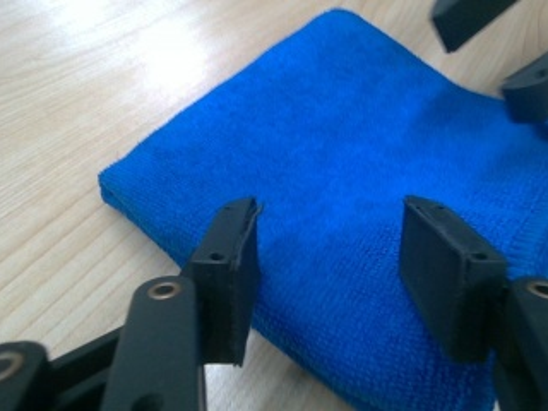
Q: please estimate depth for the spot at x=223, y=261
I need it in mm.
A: 72 millimetres
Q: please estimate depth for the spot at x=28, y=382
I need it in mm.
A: 50 millimetres
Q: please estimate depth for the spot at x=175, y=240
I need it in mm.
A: 115 millimetres
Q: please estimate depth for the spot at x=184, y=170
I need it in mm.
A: 145 millimetres
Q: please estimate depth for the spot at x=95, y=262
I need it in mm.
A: 146 millimetres
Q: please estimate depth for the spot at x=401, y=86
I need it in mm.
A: 176 millimetres
